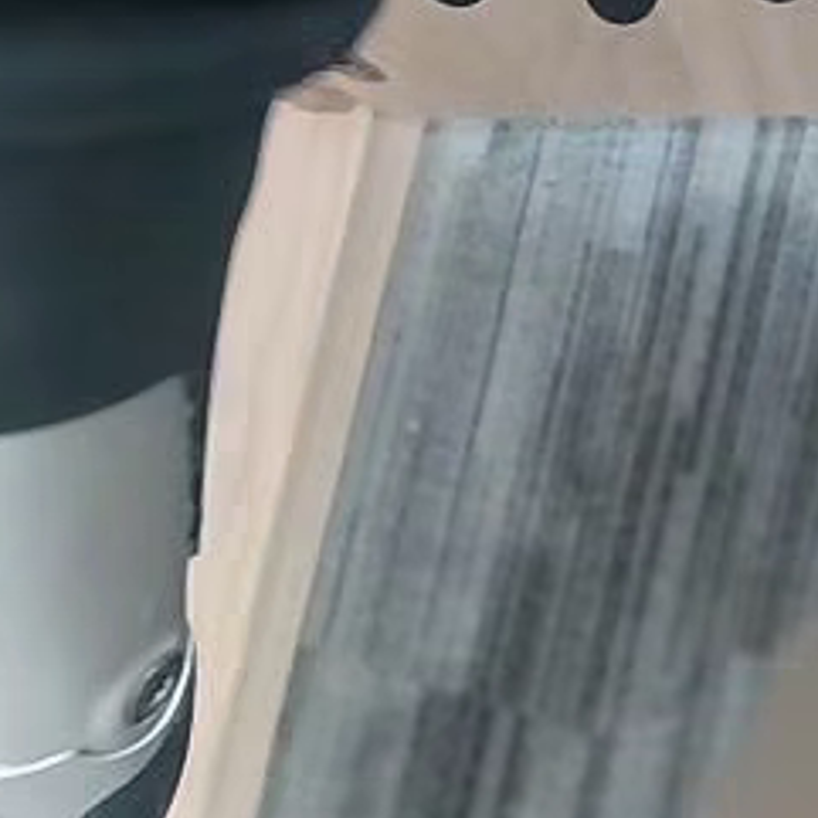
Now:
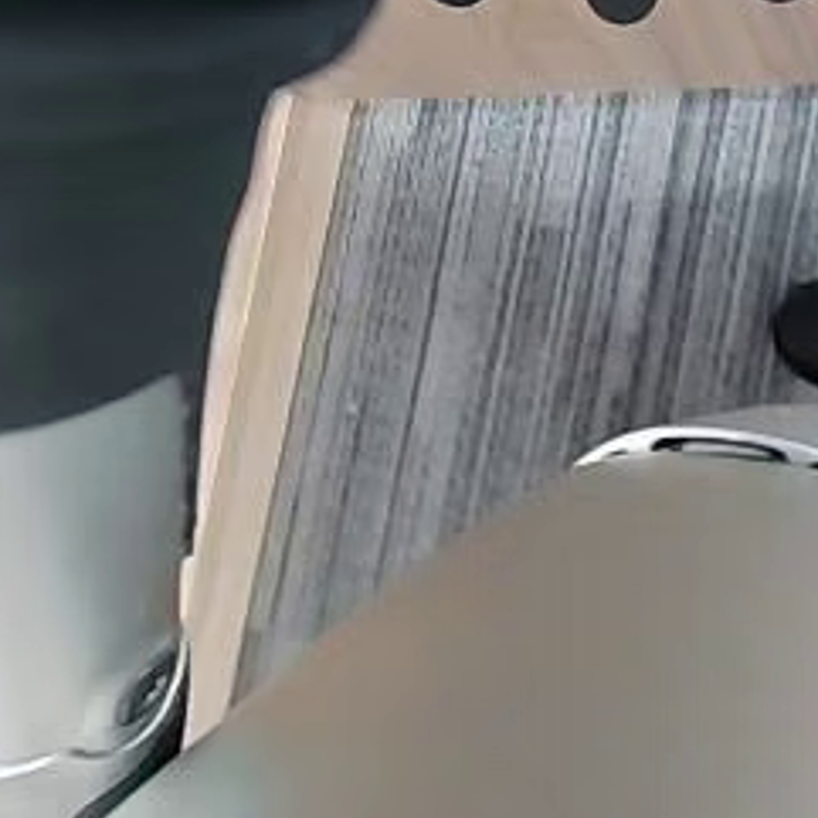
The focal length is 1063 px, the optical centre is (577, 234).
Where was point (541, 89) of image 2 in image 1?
[616, 113]
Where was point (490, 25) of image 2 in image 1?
[568, 47]
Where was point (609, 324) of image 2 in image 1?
[676, 349]
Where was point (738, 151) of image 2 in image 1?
[813, 179]
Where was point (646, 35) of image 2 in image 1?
[733, 65]
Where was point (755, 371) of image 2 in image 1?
out of view
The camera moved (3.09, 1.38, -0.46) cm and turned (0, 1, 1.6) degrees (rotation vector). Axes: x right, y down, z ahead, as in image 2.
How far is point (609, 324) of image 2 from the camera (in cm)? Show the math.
Match in image 1: (676, 349)
Lens distortion: small
Corrected for the turn = (676, 349) rotated by (0, -1, -1.6) degrees = (660, 346)
Disparity in x = 660 - 609 = 51 px
Pixels from centre = 660 - 577 = 83 px
Depth = (focal length * move right - pixels from centre * move ahead) / disparity = (1063 * 3.09 - 83 * (-0.46)) / 51 = (3284.67 - (-38.18)) / 51 = 3322.85 / 51 = 65.2 cm
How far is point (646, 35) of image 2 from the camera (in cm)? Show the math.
Match in image 1: (733, 65)
Lens distortion: small
Corrected for the turn = (733, 65) rotated by (0, -1, -1.6) degrees = (709, 61)
Disparity in x = 709 - 646 = 63 px
Pixels from centre = 709 - 577 = 132 px
Depth = (focal length * move right - pixels from centre * move ahead) / disparity = (1063 * 3.09 - 132 * (-0.46)) / 63 = (3284.67 - (-60.72)) / 63 = 3345.39 / 63 = 53.1 cm
